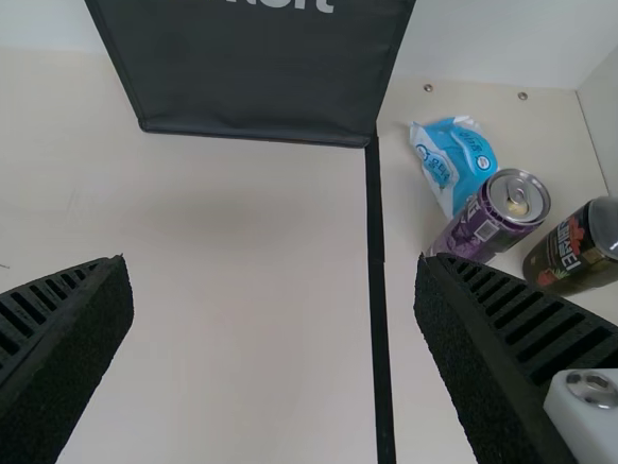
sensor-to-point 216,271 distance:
44.8 cm
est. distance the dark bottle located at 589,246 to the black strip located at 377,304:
20.5 cm
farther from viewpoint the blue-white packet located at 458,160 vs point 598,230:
the blue-white packet located at 458,160
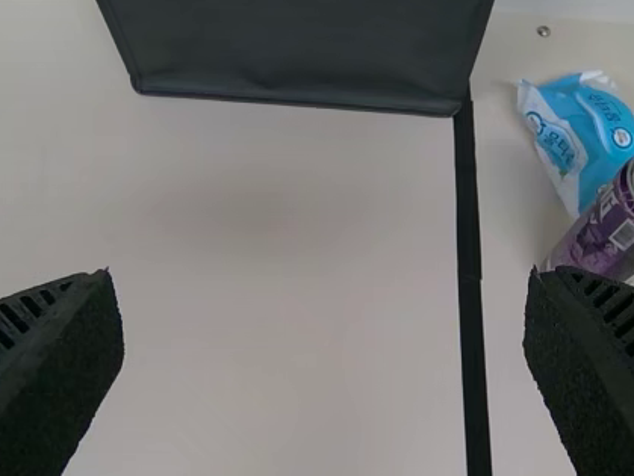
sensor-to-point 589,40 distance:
57.0 cm
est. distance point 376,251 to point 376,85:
14.4 cm
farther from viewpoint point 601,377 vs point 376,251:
point 376,251
